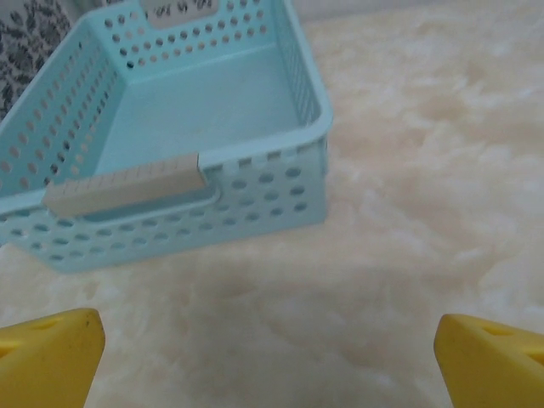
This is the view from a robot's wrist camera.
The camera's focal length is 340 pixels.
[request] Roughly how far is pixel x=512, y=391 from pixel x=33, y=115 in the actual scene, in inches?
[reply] 12.0 inches
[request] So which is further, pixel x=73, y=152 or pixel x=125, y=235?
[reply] pixel x=73, y=152
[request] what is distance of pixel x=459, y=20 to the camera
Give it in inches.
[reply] 13.5 inches
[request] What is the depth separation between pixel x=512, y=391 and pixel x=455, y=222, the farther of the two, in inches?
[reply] 5.2 inches
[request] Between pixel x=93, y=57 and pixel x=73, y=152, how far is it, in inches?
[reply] 4.9 inches
